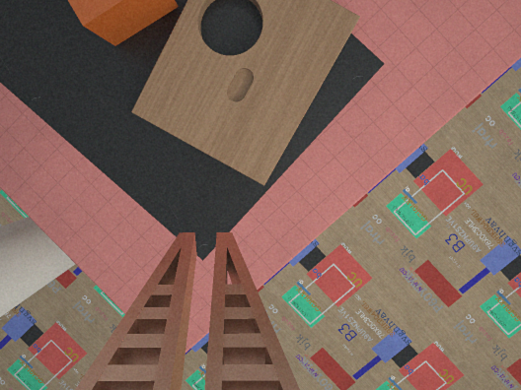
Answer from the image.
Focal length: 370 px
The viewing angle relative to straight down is 9 deg.
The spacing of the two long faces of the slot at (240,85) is 0.015 m.
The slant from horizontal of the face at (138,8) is 90 deg.
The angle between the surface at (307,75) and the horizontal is 0 deg.
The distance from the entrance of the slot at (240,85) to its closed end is 0.005 m.
